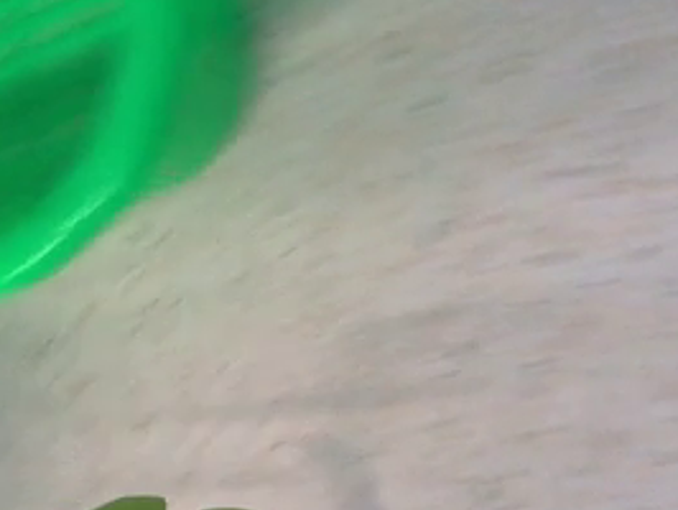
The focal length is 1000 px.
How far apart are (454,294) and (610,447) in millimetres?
53

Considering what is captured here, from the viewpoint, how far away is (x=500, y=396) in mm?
273

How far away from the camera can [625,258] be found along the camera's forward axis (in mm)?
260

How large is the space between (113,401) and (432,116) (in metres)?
0.14

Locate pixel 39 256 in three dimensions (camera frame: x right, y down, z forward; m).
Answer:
(-0.066, 0.000, 0.216)

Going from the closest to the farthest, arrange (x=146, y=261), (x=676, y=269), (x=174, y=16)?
(x=174, y=16)
(x=676, y=269)
(x=146, y=261)

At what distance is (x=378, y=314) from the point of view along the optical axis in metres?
0.29

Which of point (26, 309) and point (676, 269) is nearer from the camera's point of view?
point (676, 269)

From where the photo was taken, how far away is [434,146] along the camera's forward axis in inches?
11.03

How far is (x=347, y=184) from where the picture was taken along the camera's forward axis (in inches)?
11.47

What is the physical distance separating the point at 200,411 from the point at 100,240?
2.62 inches

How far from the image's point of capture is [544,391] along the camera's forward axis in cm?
26.8

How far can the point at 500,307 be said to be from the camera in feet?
0.90

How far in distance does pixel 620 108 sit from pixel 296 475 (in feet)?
0.44

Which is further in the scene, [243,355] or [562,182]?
[243,355]

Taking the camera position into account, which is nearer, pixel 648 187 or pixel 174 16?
pixel 174 16

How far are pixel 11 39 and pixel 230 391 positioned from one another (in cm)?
14.9

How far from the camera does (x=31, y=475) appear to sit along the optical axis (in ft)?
1.11

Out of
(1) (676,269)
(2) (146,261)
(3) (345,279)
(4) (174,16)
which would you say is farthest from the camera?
(2) (146,261)

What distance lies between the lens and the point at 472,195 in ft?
0.91

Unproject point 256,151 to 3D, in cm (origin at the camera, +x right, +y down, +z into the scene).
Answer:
(-2.6, -3.2, 30.4)

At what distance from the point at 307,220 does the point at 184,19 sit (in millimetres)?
102

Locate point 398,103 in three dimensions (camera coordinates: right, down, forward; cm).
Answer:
(1.6, -4.3, 28.5)
